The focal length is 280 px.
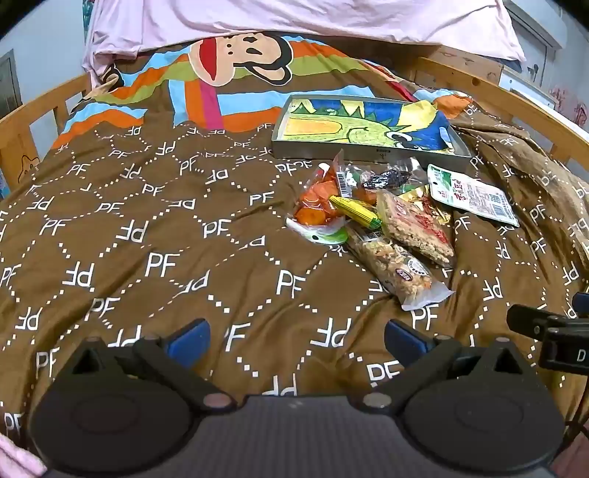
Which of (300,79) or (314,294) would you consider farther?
(300,79)

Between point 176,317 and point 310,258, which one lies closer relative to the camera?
point 176,317

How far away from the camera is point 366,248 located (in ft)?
0.919

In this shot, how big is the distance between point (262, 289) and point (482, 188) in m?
0.394

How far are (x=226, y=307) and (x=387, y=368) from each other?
14.0 cm

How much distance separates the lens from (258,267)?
0.251 metres

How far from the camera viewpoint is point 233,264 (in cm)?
24.1

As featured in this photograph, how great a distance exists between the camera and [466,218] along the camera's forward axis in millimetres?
315

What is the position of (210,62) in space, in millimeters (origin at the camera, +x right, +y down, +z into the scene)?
(-236, -516, 568)

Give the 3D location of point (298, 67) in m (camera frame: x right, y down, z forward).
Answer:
(0.001, -0.511, 0.616)

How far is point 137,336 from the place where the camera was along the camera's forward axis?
0.192m

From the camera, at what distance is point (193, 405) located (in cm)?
5.7

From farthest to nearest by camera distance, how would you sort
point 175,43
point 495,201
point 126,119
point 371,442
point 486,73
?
1. point 175,43
2. point 486,73
3. point 126,119
4. point 495,201
5. point 371,442

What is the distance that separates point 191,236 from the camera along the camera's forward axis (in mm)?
290

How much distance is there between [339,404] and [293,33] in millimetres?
942

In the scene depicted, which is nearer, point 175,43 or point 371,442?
point 371,442

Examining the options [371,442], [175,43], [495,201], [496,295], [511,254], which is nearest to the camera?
[371,442]

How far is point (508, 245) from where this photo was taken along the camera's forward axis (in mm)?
289

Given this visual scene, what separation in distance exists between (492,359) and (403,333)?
4.7 centimetres

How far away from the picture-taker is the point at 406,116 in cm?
55.1

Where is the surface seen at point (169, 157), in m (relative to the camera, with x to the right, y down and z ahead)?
(-0.209, -0.159, 0.387)

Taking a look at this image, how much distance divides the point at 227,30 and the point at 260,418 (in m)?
0.925

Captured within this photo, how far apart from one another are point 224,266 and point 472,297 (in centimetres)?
24.7
